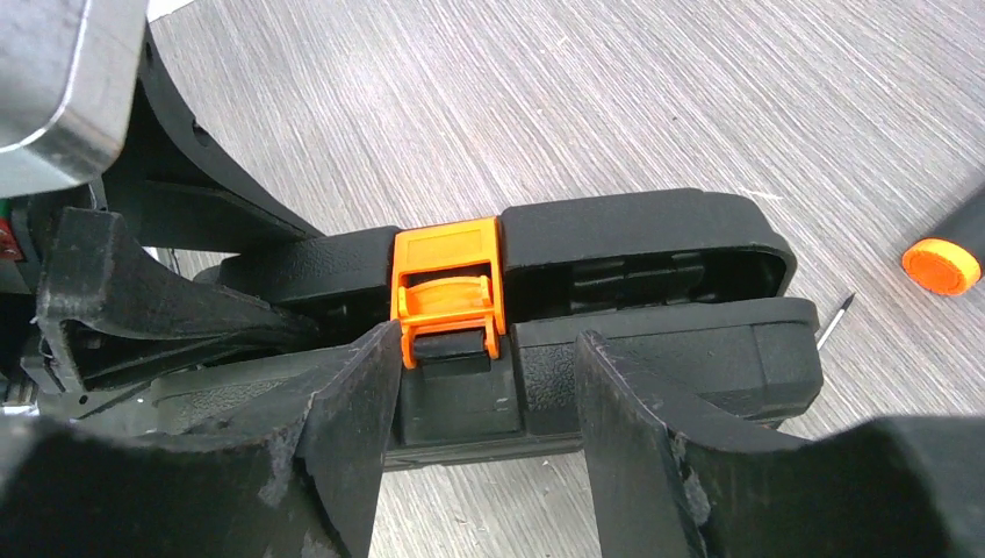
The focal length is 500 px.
Q: How far is the chunky orange latch at <447, 286> displaced sideways from the gripper fingers?
A: Left 0.5 in
Q: How much farther forward along the gripper's pointing direction is the chunky orange latch at <447, 286> than the fingertips?
[1] 4.5 in
[2] 2.1 in
[3] 9.7 in
[4] 1.0 in
A: [4]
